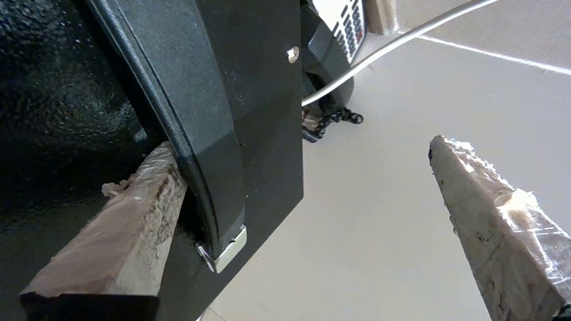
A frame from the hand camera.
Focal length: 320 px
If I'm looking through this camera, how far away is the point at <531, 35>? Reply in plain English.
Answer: Judging by eye, the point at <531, 35> is 15 inches from the camera.
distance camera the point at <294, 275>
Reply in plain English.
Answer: The depth of the point at <294, 275> is 19 inches.
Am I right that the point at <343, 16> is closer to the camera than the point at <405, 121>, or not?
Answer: yes
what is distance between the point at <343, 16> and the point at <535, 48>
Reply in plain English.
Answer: A string stretched from the point at <343, 16> to the point at <535, 48> would measure 10 inches.
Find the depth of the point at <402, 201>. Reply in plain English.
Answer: Judging by eye, the point at <402, 201> is 17 inches from the camera.
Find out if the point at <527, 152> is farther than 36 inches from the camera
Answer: no
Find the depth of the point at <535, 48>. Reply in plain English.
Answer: The distance between the camera and the point at <535, 48> comes out to 15 inches.
